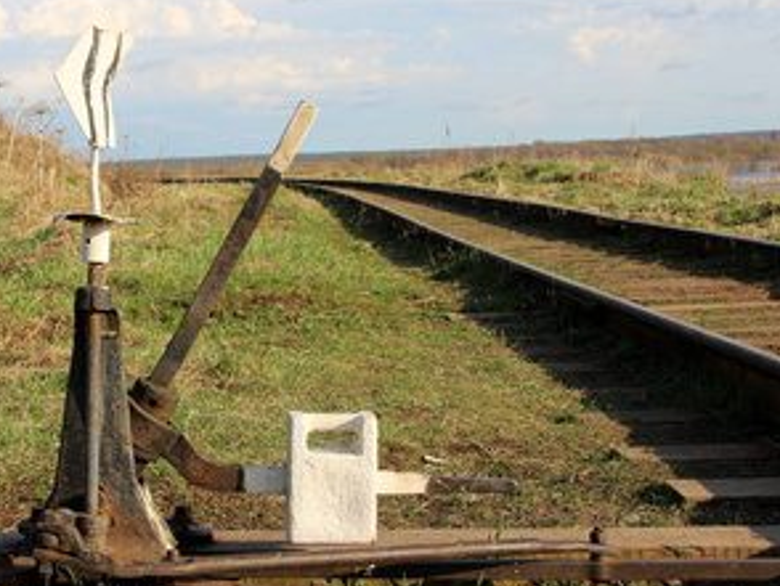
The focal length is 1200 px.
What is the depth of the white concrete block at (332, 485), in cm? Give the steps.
Edges: (332, 412), (332, 545)
Physical size ≈ 38.3 cm
Size in the image = 545 - 412 = 133 px
Distance from the camera = focal length * physical size / size in the image = 1200 * 38.3 / 133 = 345.6 cm
